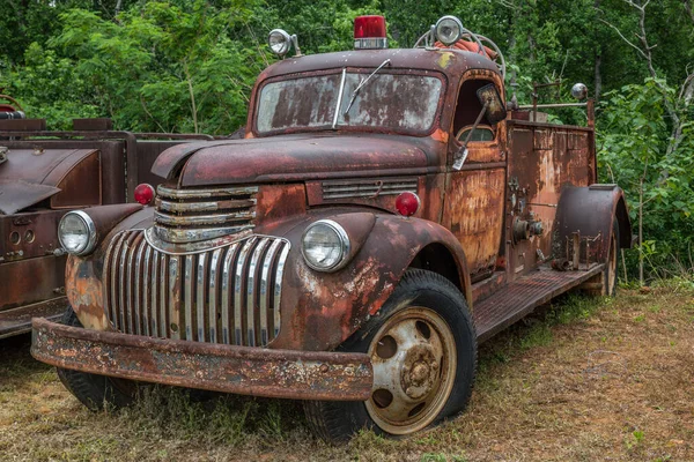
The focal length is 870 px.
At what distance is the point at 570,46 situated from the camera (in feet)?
66.7

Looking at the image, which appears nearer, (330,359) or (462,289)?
(330,359)

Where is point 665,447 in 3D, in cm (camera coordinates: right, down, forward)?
(144, 98, 394)

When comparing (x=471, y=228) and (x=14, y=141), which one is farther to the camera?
(x=14, y=141)

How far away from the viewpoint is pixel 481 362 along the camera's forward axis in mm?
5496

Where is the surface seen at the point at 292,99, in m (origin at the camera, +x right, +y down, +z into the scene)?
(-0.34, -0.82, 5.42)

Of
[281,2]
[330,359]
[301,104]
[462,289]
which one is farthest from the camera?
[281,2]

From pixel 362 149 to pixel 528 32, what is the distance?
13253 millimetres

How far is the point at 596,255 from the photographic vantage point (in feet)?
22.6

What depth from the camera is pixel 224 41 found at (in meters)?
10.8

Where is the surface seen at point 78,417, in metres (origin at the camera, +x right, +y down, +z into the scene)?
(-1.36, 0.95, 4.43)

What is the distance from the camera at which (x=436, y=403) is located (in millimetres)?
4188

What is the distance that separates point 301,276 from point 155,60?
27.6 ft

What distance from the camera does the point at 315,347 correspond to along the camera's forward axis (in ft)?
11.9

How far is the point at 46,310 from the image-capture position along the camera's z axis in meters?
5.39

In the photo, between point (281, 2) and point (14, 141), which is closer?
point (14, 141)

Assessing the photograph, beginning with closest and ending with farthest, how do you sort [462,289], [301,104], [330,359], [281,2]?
[330,359] < [462,289] < [301,104] < [281,2]

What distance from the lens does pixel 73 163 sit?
566 centimetres

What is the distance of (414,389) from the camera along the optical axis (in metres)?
4.04

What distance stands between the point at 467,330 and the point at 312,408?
0.93 meters

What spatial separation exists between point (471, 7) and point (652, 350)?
1271cm

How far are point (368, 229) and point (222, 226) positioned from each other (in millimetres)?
648

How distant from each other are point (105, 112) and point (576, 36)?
12.3m
